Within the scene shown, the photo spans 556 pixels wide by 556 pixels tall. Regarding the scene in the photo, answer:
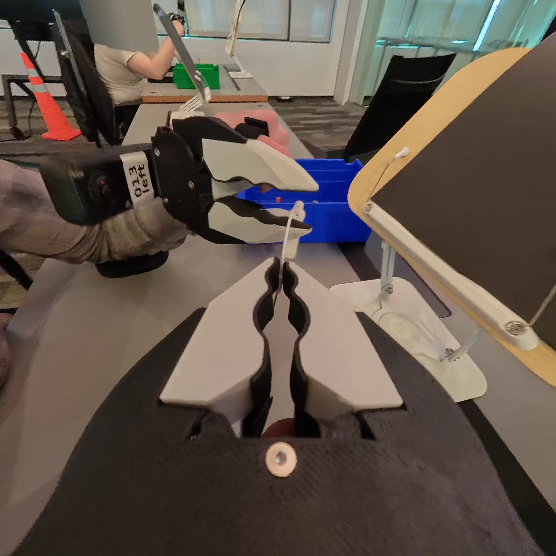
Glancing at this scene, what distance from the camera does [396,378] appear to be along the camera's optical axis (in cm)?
6.9

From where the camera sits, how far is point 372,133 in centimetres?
117.1

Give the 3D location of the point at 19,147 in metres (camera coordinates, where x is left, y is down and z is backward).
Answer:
(2.663, -1.343, -2.677)

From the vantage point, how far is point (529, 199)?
0.752 ft

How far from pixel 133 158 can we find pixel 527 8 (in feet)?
23.077

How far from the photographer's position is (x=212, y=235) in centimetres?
22.8

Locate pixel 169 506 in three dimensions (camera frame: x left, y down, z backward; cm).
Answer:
(1.9, 4.0, -4.2)

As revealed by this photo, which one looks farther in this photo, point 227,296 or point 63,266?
point 63,266

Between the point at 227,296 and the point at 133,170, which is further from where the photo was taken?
the point at 133,170

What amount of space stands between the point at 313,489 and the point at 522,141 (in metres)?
0.355

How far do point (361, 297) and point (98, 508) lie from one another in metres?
0.437

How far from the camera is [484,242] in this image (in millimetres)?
238

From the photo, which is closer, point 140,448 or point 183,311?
point 140,448

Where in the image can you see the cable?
[286,236]

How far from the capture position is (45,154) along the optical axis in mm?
2605

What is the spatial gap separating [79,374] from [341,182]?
65.1 cm

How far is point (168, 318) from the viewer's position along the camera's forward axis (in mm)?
399

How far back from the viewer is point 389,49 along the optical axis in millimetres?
4201
